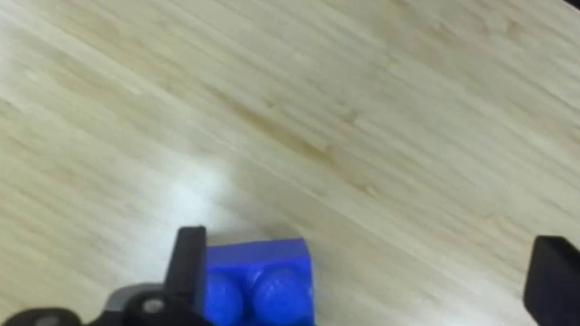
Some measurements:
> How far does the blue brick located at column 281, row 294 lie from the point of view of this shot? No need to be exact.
It's roughly 27 cm from the lens.
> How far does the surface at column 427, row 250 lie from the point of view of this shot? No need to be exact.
It's roughly 33 cm from the lens.
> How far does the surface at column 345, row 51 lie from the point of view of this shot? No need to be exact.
It's roughly 31 cm from the lens.
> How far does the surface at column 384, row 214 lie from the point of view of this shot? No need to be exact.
It's roughly 32 cm from the lens.
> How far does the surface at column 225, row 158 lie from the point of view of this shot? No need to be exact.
It's roughly 32 cm from the lens.
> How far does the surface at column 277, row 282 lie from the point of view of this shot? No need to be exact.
It's roughly 27 cm from the lens.
